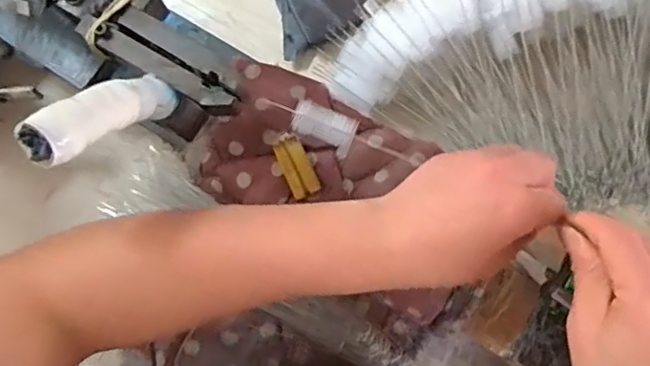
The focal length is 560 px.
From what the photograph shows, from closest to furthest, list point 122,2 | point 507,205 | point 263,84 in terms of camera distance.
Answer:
point 507,205 < point 122,2 < point 263,84

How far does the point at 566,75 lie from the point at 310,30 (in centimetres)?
23.7

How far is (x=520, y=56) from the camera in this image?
1.515 feet

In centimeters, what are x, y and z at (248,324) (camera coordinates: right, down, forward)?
(-6.1, 11.5, 47.6)

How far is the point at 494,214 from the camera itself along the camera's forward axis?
0.975 ft

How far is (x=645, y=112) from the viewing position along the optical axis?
18.60 inches

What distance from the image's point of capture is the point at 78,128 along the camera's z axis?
273mm

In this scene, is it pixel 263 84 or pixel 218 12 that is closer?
pixel 263 84

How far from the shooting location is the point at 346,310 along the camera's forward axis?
0.467m

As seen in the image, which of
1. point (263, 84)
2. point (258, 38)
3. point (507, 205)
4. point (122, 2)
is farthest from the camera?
point (258, 38)

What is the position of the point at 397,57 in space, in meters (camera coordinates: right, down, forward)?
(0.061, -0.105, 0.461)

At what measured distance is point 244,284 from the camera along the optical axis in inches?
12.07

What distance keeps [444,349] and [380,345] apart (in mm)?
56

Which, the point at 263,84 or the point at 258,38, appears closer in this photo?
the point at 263,84

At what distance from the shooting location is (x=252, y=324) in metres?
0.477

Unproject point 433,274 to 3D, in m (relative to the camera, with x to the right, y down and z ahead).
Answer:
(0.060, 0.050, 0.309)

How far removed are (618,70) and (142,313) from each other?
0.428 meters

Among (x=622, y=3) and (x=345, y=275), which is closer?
(x=345, y=275)

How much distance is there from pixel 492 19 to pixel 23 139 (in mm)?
353

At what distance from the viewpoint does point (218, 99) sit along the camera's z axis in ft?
1.183

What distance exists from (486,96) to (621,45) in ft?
0.433

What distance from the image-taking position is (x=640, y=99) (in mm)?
473

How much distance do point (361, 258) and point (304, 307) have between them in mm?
178
